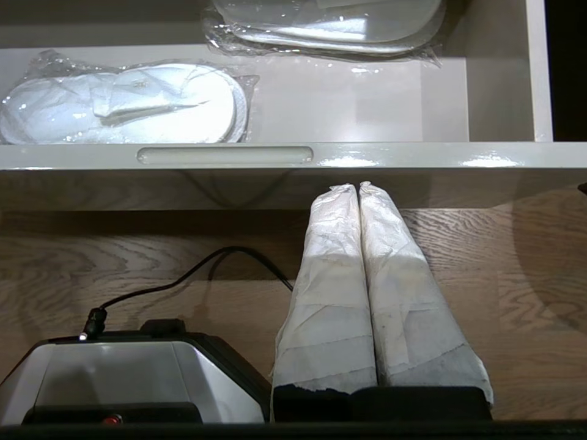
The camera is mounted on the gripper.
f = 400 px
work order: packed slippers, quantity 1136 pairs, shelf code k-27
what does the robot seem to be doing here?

it seems to be opening or closing a drawer, or handling the wrapped items inside it.

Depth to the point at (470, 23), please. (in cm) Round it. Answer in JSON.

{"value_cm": 43}

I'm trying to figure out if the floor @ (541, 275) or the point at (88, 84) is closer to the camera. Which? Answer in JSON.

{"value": "point at (88, 84)"}

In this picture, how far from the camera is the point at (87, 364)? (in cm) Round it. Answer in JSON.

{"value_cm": 60}

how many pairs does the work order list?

it lists 1136 pairs.

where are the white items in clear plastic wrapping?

they're inside the open drawer.

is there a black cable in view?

yes, there is.

